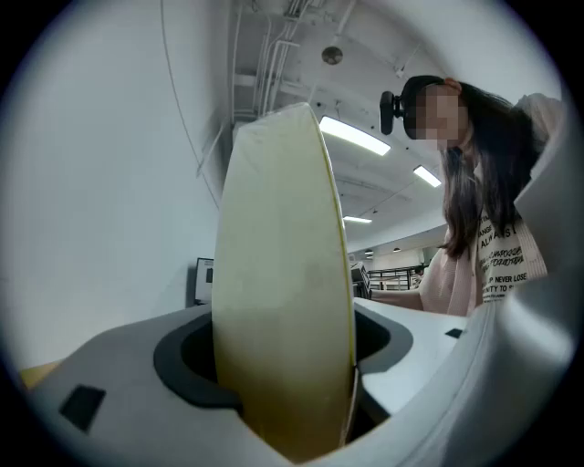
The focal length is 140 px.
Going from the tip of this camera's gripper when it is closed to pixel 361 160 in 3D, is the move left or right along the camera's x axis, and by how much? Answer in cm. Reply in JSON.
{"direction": "right", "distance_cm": 152.2}

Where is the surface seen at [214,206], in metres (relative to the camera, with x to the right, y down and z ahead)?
(-1.172, -0.398, 1.901)

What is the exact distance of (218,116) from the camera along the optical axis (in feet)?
4.196

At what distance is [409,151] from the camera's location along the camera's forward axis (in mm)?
2185

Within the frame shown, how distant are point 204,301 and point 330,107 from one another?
9.430 feet

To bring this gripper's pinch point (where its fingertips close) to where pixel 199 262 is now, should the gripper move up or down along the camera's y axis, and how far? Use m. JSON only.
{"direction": "down", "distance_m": 0.239}

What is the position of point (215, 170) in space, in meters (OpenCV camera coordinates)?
(-1.084, -0.890, 1.703)

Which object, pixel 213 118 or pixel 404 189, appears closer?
pixel 213 118

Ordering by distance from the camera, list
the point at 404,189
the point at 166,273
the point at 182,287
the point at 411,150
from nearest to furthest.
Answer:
1. the point at 166,273
2. the point at 182,287
3. the point at 411,150
4. the point at 404,189

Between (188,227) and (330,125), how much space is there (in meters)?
1.914

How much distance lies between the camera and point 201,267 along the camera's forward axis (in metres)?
1.187

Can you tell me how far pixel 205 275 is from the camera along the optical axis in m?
1.170

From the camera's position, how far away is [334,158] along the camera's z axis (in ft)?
8.622

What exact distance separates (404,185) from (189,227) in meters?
5.015

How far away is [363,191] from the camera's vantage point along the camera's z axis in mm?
3711

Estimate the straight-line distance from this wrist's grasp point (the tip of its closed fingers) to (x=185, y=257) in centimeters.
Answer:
139.5

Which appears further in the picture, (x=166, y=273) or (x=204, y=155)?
(x=204, y=155)

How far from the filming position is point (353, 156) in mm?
2541

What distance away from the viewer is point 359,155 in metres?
2.512

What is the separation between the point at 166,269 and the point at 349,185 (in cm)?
399.5

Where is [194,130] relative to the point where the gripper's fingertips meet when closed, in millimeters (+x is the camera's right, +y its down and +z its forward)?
(-845, -930, 760)

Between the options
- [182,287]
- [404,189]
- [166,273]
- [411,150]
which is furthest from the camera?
[404,189]

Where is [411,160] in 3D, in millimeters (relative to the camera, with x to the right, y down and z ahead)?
(2773, -1687, 2411)

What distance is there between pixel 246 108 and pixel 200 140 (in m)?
0.839

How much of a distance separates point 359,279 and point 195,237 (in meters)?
1.559

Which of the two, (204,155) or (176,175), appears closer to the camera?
(176,175)

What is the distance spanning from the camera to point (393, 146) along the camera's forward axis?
7.023 ft
